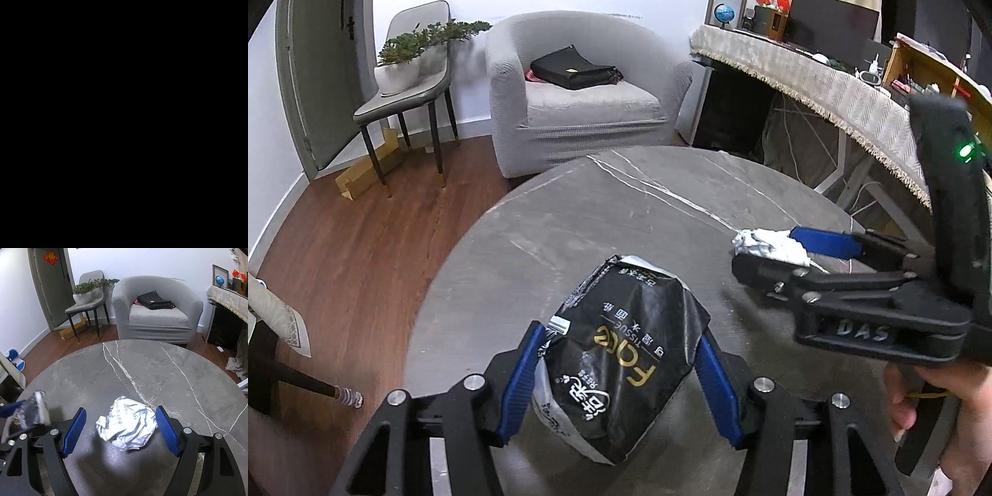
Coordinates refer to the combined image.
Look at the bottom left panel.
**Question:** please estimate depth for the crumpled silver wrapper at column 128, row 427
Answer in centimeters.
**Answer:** About 9.9 cm.

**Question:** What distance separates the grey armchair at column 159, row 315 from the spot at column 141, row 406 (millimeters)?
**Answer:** About 866 mm.

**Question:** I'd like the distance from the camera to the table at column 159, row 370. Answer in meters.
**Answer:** About 0.194 m.

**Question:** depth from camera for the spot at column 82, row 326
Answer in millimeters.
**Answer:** About 1503 mm.

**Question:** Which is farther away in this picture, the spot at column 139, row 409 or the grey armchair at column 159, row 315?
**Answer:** The grey armchair at column 159, row 315.

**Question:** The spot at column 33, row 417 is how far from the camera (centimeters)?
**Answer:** About 9.5 cm.

